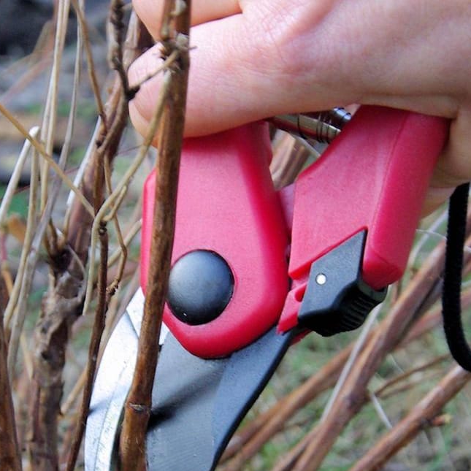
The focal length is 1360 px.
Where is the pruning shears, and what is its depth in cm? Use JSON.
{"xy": [258, 288], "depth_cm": 30.1}
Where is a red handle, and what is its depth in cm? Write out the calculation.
Position in the image: (231, 233)
Endpoints: (223, 132), (234, 351)
Size in the image = √((234 - 223)² + (351 - 132)²) = 219 px
Actual size ≈ 4.9 cm
Depth = focal length · actual size / size in the image = 1360 · 4.9 / 219 = 30.4 cm
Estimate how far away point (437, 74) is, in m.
0.276
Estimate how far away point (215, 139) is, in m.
0.304
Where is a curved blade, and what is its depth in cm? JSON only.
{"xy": [110, 415], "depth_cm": 30.4}
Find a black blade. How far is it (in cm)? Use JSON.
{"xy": [198, 421], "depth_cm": 30.4}
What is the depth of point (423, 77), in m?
0.277
